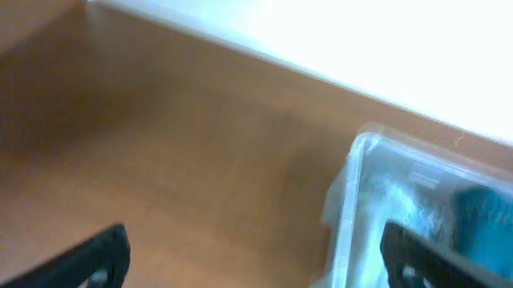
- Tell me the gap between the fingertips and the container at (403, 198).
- 31.0 cm.
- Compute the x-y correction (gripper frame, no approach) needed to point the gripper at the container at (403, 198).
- Right: 19.0 cm, down: 13.9 cm.
